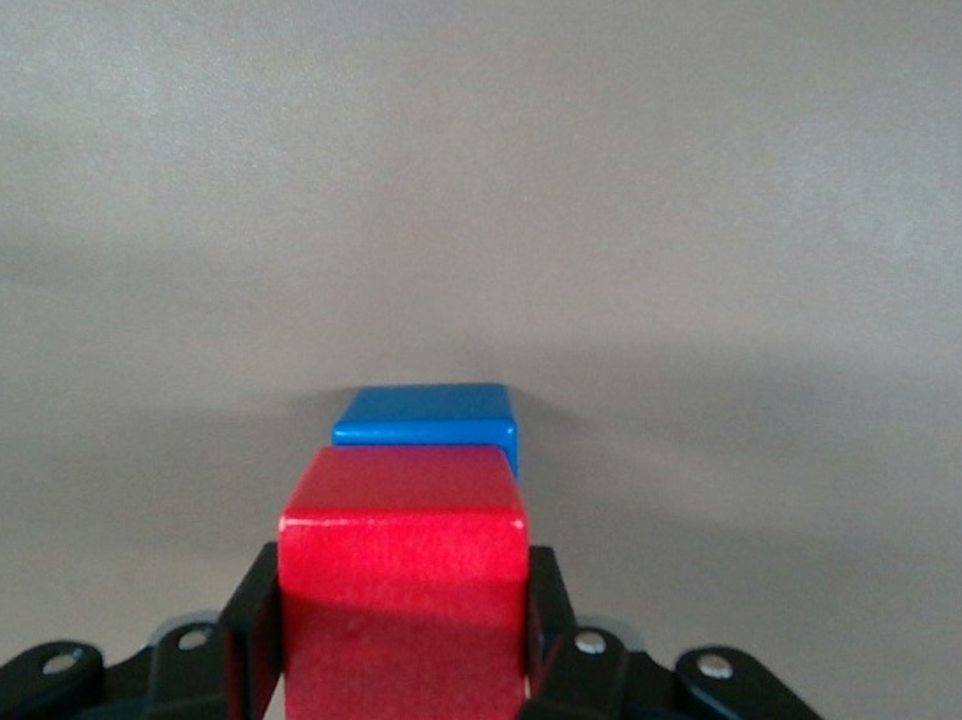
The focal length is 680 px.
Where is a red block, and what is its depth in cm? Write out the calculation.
Position in the image: (404, 617)
Edges: (282, 593), (524, 593)
Size in pixels = 524 - 282 = 242 px
True size ≈ 4.8 cm
Distance from the camera = focal length * true size / size in pixels = 680 * 4.8 / 242 = 13.5 cm
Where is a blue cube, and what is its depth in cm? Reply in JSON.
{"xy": [423, 418], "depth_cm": 18.8}
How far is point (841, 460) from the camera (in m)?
0.23
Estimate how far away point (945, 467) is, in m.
0.23
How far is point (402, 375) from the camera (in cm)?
22.8
